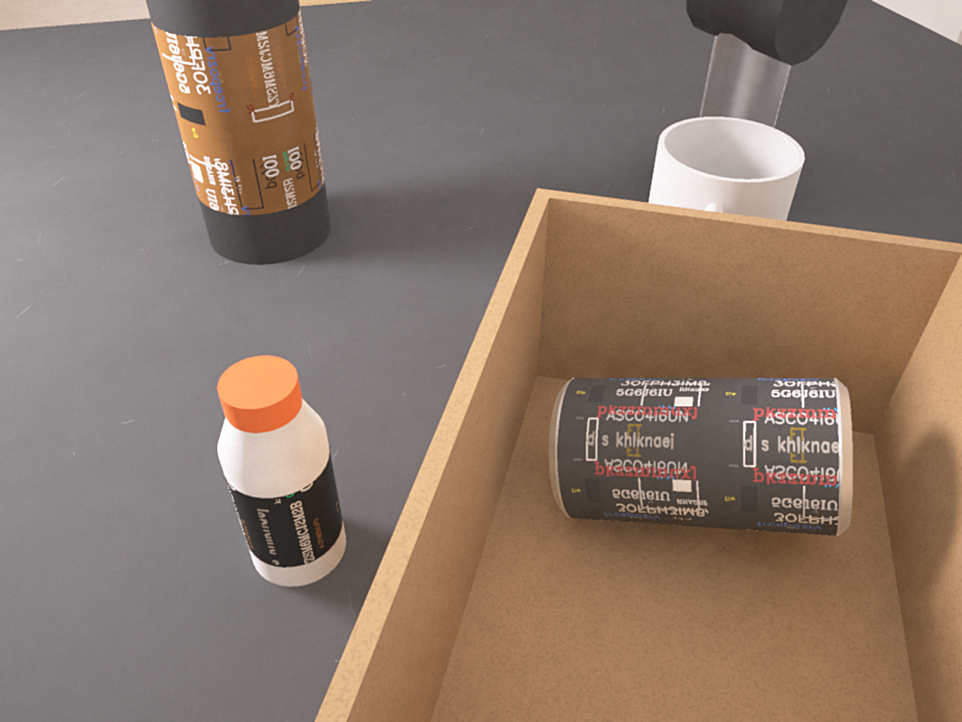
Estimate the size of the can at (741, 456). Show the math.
True size ≈ 12.0 cm
Edges: (549, 456), (852, 456)
Size in pixels = 852 - 549 = 303 px
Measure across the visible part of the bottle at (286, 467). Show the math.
True size ≈ 4.2 cm
Edges: (228, 486), (330, 454)
Size in pixels = √((330 - 228)² + (486 - 454)²) = 107 px
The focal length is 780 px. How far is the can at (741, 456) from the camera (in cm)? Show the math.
Distance from the camera = focal length × true size / size in pixels = 780 × 12.0 / 303 = 30.9 cm
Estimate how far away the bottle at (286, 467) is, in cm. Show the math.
Distance from the camera = focal length × true size / size in pixels = 780 × 4.2 / 107 = 30.6 cm
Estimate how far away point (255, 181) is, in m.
0.505
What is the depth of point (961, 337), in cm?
33.1
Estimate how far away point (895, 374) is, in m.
0.395
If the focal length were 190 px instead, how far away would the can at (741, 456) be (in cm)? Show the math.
Distance from the camera = focal length × true size / size in pixels = 190 × 12.0 / 303 = 7.5 cm
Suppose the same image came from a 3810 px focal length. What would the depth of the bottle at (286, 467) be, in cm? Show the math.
Distance from the camera = focal length × true size / size in pixels = 3810 × 4.2 / 107 = 149.6 cm
